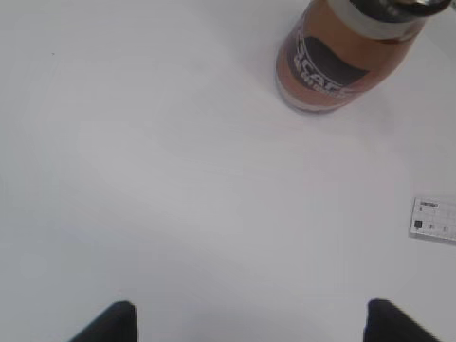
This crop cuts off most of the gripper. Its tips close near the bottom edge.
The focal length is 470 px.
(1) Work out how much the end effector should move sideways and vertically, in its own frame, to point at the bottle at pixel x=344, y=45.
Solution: 4.4 centimetres right, 6.7 centimetres up.
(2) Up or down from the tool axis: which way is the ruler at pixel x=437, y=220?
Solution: Down.
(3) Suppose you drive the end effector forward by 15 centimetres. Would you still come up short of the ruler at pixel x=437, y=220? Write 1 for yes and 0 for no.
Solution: 1
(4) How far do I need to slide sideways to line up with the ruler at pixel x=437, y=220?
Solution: 13.3 centimetres right.
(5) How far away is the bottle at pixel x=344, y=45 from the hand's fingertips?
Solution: 15.4 centimetres.
